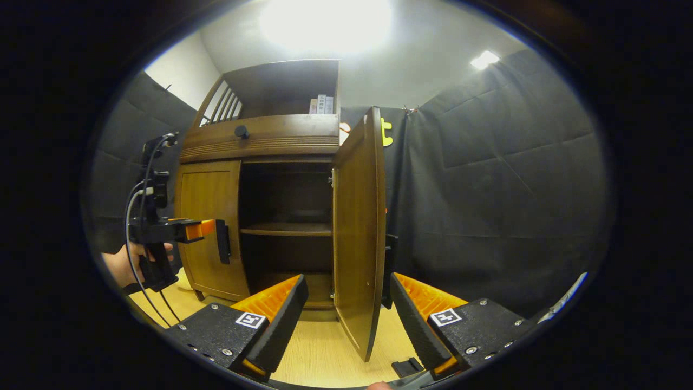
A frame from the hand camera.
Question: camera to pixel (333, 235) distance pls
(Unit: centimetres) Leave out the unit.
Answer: 46.6

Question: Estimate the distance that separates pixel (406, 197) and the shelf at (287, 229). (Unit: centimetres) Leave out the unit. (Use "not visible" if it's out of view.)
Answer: 79.8

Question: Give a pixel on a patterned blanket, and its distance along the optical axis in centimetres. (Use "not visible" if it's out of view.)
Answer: not visible

